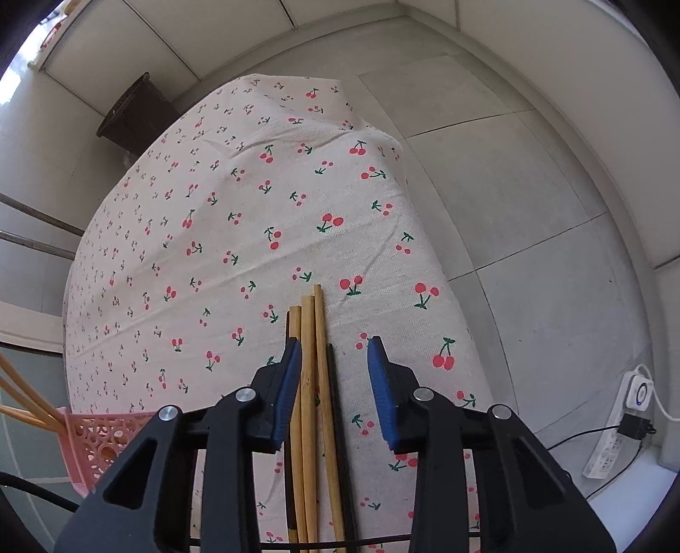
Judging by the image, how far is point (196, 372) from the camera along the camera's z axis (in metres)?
0.17

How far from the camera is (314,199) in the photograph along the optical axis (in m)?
0.17

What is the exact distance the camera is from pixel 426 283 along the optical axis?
0.465 feet

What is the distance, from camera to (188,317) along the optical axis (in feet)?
0.61

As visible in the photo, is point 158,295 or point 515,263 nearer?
point 158,295

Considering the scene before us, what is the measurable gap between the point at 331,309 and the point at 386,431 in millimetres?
89

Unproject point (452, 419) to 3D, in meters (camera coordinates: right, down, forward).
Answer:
(0.035, 0.042, 0.065)

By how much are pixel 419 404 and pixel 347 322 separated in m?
0.08

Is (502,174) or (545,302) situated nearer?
(545,302)

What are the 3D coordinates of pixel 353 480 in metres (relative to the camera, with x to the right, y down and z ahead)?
(0.011, 0.120, 0.124)

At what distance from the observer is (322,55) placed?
630 millimetres

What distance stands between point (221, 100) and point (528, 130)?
1.952 ft

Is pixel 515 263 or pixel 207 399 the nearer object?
pixel 207 399

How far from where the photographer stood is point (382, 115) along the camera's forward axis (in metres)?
0.50

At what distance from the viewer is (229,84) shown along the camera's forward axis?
0.822ft

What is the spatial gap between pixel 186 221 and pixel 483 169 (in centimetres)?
48.6

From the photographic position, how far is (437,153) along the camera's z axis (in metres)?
0.44

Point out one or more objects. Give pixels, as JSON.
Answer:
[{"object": "power strip", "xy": [604, 456]}]
